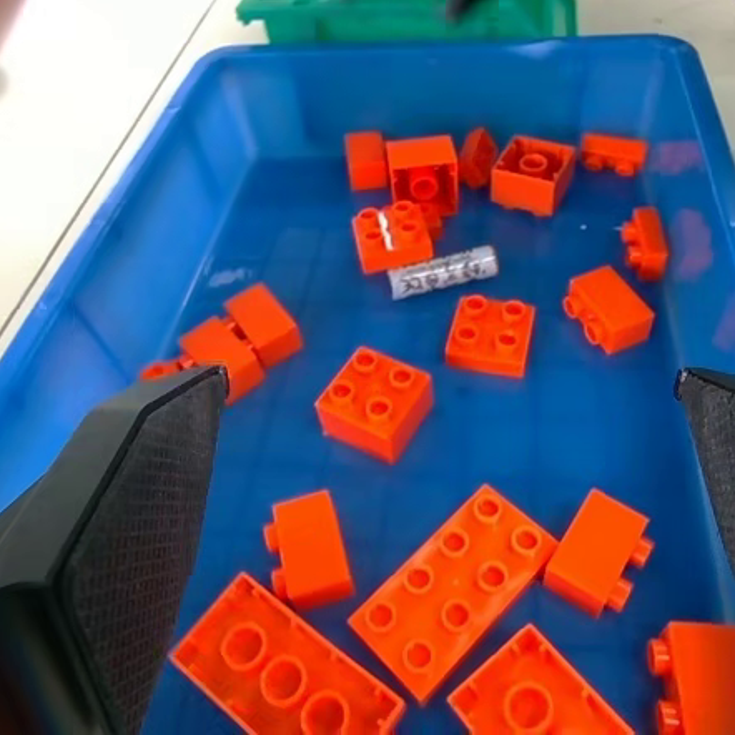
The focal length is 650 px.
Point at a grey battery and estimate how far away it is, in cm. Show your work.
Pixel: (471, 265)
Opposite edges: (391, 284), (496, 259)
Span in the image = sqrt((496 - 391)**2 + (284 - 259)**2) = 108 px
True span ~ 4.3 cm
Depth = focal length * true span / span in the image = 650 * 4.3 / 108 = 25.9 cm
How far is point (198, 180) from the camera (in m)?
0.292
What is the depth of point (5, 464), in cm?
18.5
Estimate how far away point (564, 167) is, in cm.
28.4
